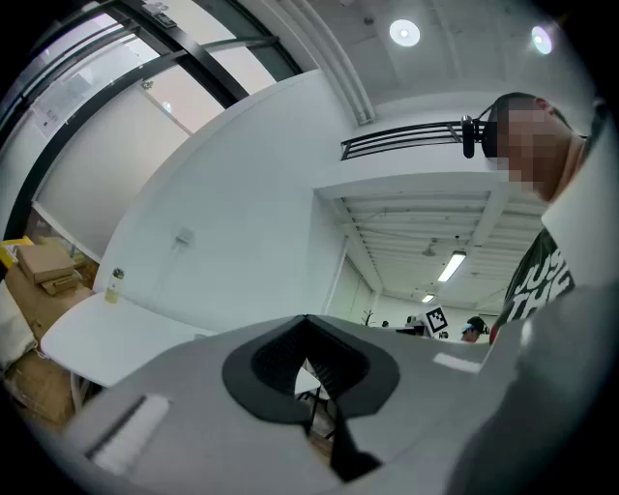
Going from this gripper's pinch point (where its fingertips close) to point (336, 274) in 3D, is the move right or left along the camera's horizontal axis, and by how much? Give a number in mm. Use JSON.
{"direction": "right", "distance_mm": 417}

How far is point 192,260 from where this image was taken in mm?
769

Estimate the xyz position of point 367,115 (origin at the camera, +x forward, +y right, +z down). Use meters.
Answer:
(2.363, 1.239, -2.805)

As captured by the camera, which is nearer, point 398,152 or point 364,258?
point 398,152

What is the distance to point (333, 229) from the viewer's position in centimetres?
210.2

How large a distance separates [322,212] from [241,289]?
1.32m

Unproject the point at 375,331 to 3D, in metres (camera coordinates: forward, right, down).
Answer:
(0.080, 0.042, 0.054)

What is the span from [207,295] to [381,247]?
9.473ft

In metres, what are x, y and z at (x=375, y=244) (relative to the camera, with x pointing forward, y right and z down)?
(2.741, 1.324, -0.050)

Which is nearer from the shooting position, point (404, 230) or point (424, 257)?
point (404, 230)

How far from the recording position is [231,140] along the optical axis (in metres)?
0.87

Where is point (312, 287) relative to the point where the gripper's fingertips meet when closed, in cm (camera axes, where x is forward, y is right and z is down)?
(168.8, 4.2, 46.5)

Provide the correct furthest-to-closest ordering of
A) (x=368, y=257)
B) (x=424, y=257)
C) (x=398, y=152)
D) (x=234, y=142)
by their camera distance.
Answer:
(x=368, y=257) > (x=424, y=257) > (x=398, y=152) > (x=234, y=142)

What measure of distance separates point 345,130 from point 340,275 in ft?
9.39

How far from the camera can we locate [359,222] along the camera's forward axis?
2208mm

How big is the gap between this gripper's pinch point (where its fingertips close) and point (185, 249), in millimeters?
978

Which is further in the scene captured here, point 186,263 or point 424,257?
point 424,257

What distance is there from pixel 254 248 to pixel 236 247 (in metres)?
0.16

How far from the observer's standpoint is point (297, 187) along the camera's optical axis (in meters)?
1.45

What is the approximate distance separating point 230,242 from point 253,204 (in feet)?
1.15

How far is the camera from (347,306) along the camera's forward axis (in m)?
3.32

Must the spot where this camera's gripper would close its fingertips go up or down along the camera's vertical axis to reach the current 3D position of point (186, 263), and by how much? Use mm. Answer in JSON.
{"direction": "down", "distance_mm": 50}

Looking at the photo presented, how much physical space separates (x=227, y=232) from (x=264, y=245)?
0.33 m

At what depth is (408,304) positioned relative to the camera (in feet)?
15.22

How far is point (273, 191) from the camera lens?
4.013 ft

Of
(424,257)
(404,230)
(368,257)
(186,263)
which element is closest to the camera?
(186,263)

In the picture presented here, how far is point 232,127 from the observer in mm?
847
